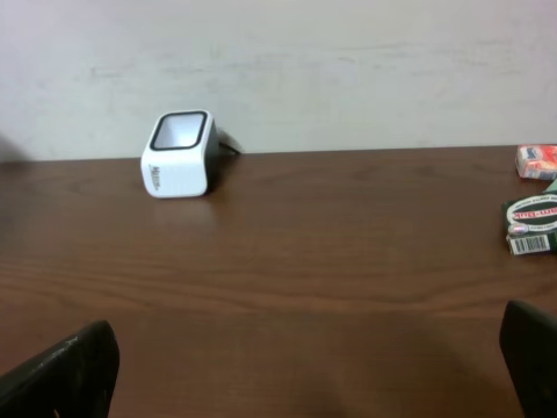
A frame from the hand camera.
Would the gripper have to move left or right to meet the green ointment box at (545, 225)?
=> right
How far ahead of your fingertips is the green ointment box at (545, 225), counting only the way the gripper faces?
=> ~24.0 cm
